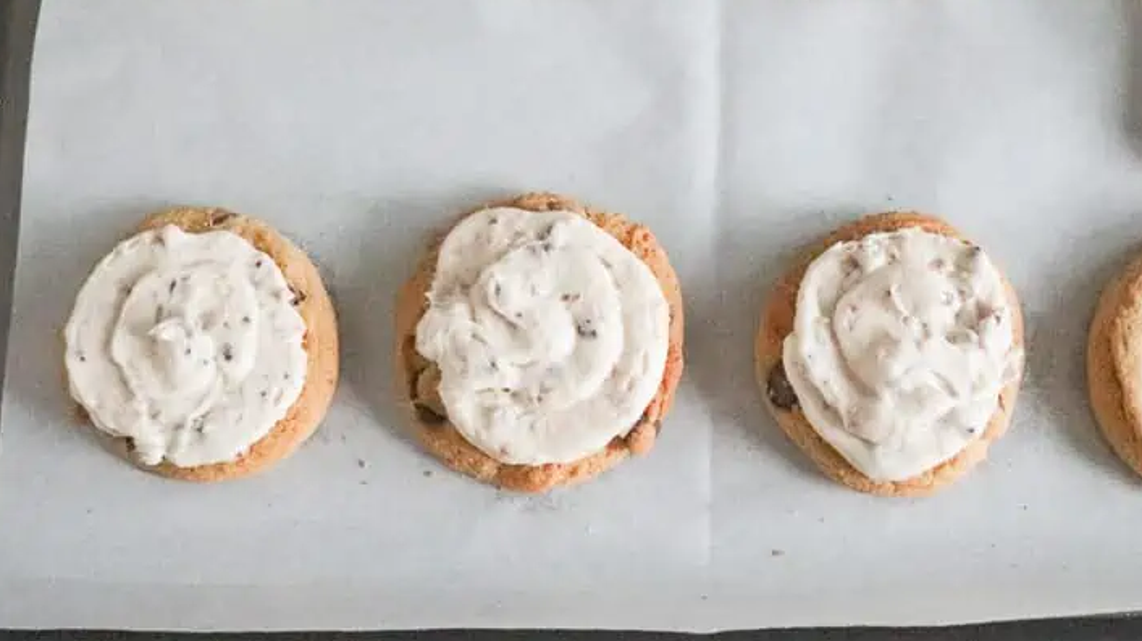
1. is the parchment paper further away than 90cm from cam
Answer yes or no.
No.
2. What's the range from the camera to the golden baked cookie at (432,375) in cm? Round it.
48cm.
3. i need the depth for the frosted cookie at (540,343)
Report lengths in cm. Round it.
47cm.
4. Depth reading at pixel (637,289) in cm? Round it.
48cm.
5. At what distance from the camera does pixel (658,491) appear in cm? Round it.
48cm.
